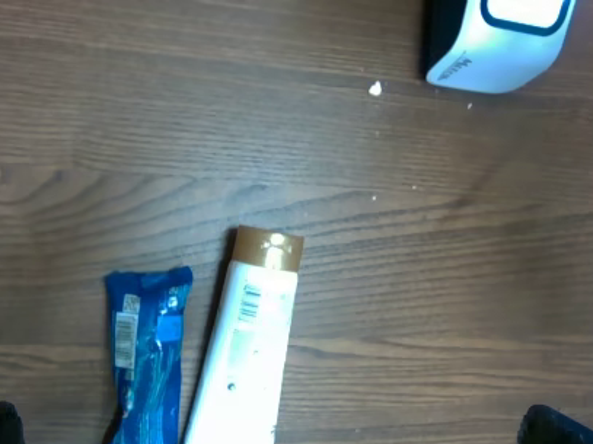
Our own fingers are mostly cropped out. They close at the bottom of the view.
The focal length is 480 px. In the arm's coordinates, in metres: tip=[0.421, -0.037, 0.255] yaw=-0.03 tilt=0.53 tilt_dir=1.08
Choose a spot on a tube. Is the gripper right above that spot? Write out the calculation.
Tube: at (239, 370)
Spot straight below the gripper: (177, 316)
Error right in the image ≈ 0.043 m
Error up in the image ≈ -0.038 m
Image right, in the arm's axes = (cos(yaw), sin(yaw)) = (cos(-0.03), sin(-0.03)) = (1.000, -0.030)
Image up, in the arm's axes = (-sin(yaw), cos(yaw)) = (0.030, 1.000)
Move = error right × image right + error up × image up = 0.043 × (1.000, -0.030) + (-0.038) × (0.030, 1.000) = (0.042, -0.039) m
Goal = tip + move = (0.421, -0.037) + (0.042, -0.039) = (0.463, -0.076) m
Length of the move = √(0.042² + (-0.039)²) = 0.057 m
Lined up (within 0.02 m)? 0.057 ≥ 0.02, so no
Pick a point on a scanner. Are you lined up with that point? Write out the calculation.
Scanner: at (496, 35)
Spot straight below the gripper: (177, 316)
Error right in the image ≈ 0.224 m
Error up in the image ≈ 0.204 m
Image right, in the arm's axes = (cos(yaw), sin(yaw)) = (cos(-0.03), sin(-0.03)) = (1.000, -0.030)
Image up, in the arm's axes = (-sin(yaw), cos(yaw)) = (0.030, 1.000)
Move = error right × image right + error up × image up = 0.224 × (1.000, -0.030) + 0.204 × (0.030, 1.000) = (0.230, 0.197) m
Goal = tip + move = (0.421, -0.037) + (0.230, 0.197) = (0.651, 0.160) m
Length of the move = √(0.230² + 0.197²) = 0.303 m
Lined up (within 0.02 m)? 0.303 ≥ 0.02, so no
